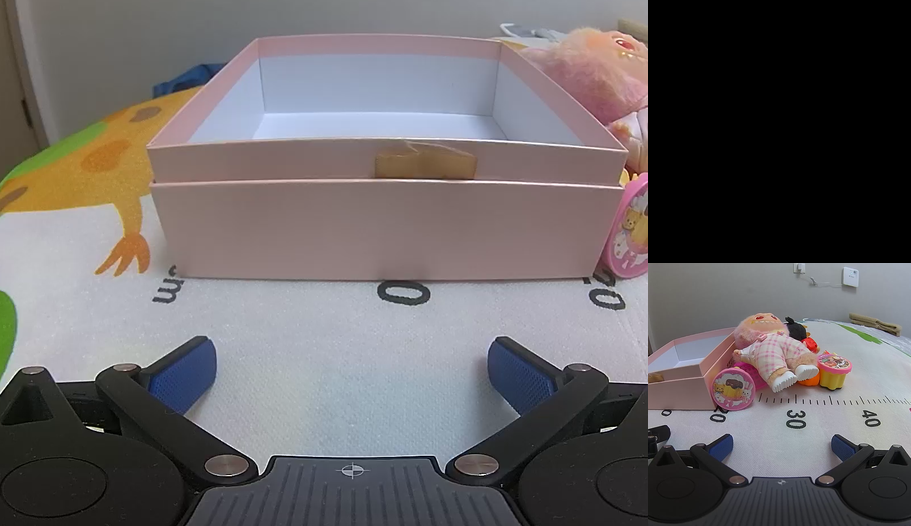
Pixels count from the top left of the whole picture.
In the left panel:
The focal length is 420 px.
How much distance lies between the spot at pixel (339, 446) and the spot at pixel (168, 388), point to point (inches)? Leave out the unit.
2.7
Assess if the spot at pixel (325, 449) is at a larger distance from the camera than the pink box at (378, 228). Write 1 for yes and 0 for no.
0
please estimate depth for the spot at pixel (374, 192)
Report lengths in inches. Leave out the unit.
6.8
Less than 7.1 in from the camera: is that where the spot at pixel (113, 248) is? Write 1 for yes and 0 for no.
0
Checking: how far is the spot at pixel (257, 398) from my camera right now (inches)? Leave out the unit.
6.4
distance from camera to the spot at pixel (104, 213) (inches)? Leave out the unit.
10.4
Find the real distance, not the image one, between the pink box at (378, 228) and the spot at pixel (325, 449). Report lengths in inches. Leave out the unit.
3.7
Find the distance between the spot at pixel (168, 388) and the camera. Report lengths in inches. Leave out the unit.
4.4
